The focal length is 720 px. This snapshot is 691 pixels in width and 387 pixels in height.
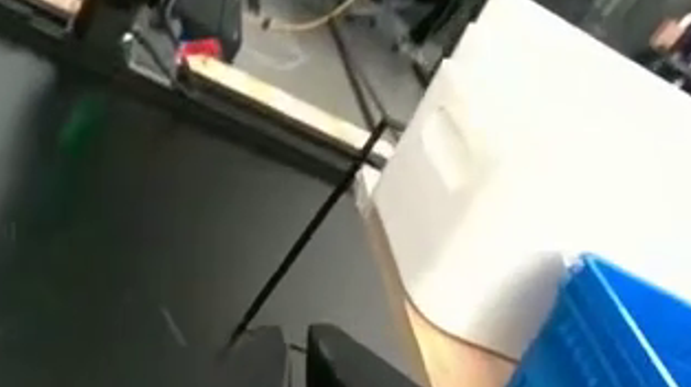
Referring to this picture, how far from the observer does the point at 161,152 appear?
622 mm

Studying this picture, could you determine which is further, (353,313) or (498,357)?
(353,313)

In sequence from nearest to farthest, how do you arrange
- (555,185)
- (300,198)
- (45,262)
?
(555,185), (45,262), (300,198)

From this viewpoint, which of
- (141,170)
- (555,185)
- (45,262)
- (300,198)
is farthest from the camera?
(300,198)

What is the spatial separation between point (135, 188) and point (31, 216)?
0.353ft

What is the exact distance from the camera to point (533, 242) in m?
0.310

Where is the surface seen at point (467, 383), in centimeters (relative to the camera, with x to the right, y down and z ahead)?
(5.1, 8.1, 31.0)

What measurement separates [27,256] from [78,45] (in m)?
0.317

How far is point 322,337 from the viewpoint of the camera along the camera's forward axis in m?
0.100

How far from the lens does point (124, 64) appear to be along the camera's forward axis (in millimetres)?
690

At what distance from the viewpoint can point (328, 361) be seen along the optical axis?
8.9 centimetres

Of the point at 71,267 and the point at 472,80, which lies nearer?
the point at 472,80

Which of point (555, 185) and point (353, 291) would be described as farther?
point (353, 291)

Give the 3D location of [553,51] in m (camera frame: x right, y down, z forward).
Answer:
(0.084, -0.058, 0.317)

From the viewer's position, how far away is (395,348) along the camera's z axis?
0.579 m

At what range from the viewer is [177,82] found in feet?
2.347

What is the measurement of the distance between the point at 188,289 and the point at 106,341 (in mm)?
93

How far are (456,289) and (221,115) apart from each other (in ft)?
1.530

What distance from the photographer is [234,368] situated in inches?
3.46

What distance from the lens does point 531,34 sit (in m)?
0.330

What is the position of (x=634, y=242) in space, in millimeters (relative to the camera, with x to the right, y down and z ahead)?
(120, 22, 320)

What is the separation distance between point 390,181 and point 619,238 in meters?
0.116

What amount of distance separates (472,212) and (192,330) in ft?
0.746
